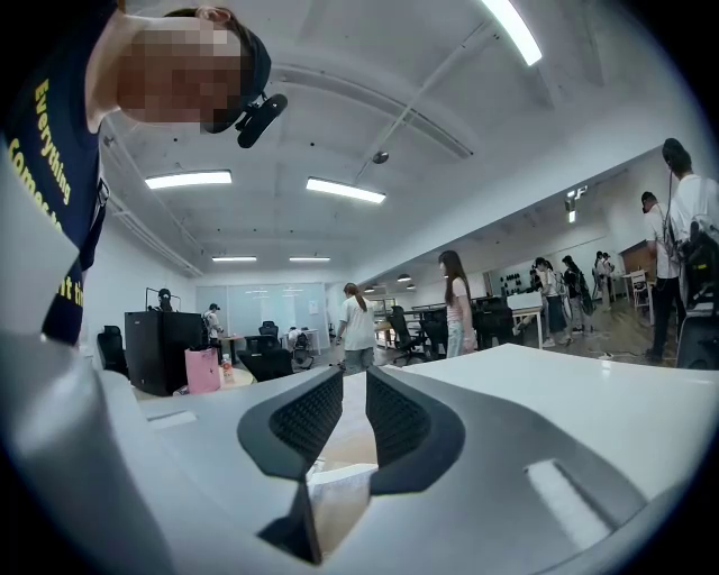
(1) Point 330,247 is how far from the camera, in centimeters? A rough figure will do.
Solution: 590
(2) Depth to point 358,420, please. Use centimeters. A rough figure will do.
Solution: 52
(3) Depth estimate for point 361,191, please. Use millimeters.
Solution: 2187
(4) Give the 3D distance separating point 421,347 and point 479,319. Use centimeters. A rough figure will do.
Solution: 182
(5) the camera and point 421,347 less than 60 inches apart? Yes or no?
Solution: no
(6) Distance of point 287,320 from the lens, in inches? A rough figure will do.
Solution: 200
